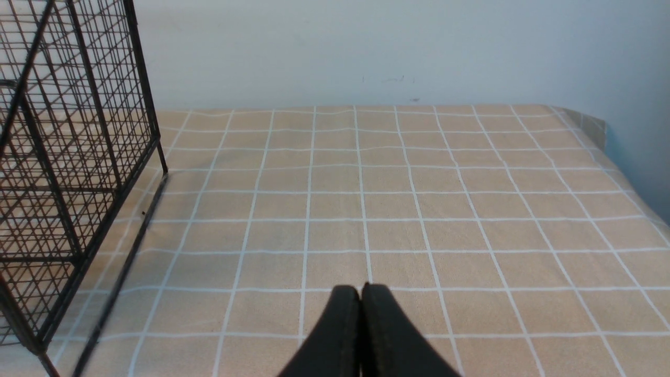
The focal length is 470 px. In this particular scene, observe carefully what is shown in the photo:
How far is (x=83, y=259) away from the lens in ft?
0.996

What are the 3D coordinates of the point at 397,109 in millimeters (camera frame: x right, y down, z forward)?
(66, -112, 605)

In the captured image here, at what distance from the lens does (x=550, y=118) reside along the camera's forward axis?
1.938ft

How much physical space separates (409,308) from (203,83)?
15.46 inches

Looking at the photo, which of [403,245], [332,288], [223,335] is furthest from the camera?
[403,245]

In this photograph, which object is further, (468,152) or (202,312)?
(468,152)

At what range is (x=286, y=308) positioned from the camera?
1.101ft

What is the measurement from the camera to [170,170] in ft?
1.573

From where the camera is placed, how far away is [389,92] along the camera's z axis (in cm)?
60.5

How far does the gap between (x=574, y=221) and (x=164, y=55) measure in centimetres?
47.5

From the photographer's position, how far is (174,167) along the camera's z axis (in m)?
0.485

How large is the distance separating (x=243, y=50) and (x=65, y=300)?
14.45 inches

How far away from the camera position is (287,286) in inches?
13.90

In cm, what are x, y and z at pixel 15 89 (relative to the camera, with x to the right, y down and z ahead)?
(-15.9, -5.2, 23.0)

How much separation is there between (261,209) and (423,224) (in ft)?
0.475

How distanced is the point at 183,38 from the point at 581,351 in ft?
1.640

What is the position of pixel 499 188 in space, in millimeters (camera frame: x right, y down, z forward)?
(151, -9, 465)

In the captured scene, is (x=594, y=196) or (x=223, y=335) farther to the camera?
(x=594, y=196)

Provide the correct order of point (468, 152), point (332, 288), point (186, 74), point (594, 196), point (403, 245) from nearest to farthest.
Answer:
point (332, 288) → point (403, 245) → point (594, 196) → point (468, 152) → point (186, 74)

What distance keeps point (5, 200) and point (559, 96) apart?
0.624 m

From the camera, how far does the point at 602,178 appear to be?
48.3cm

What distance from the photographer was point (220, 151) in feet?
1.684

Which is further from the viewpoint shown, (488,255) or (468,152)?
(468,152)
